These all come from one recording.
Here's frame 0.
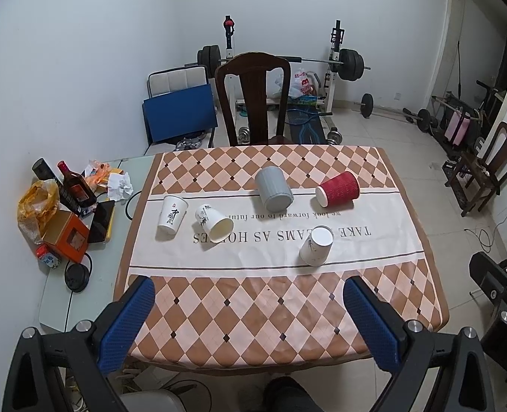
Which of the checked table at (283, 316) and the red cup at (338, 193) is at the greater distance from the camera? the red cup
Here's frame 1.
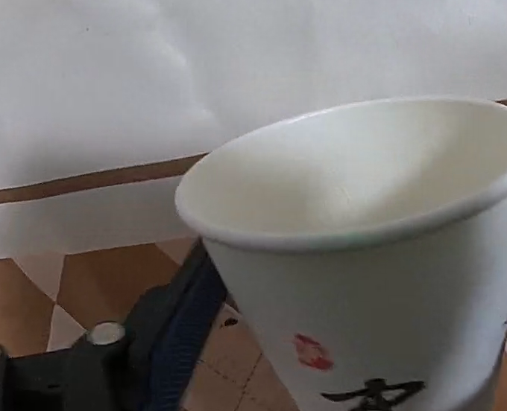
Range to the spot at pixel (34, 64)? roughly 16cm
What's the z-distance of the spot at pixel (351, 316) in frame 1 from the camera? roughly 8cm
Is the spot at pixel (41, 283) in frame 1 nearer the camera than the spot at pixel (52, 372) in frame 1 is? no
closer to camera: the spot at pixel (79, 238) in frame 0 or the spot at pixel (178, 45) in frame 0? the spot at pixel (79, 238) in frame 0
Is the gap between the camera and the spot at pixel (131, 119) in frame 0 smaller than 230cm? yes
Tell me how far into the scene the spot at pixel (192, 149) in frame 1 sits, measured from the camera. roughly 16cm
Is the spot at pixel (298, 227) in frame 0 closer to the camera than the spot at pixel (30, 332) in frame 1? no
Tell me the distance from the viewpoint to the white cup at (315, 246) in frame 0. roughly 49cm
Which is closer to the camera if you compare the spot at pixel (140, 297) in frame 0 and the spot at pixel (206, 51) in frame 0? the spot at pixel (140, 297) in frame 0
